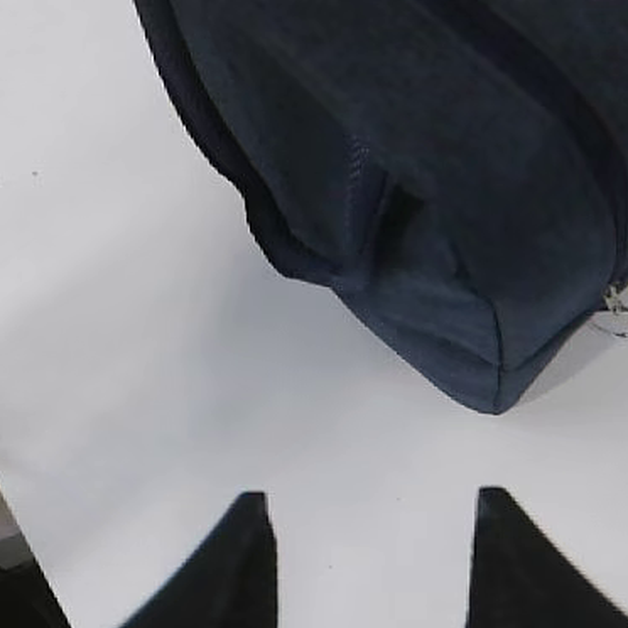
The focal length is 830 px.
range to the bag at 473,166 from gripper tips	5.8 inches.
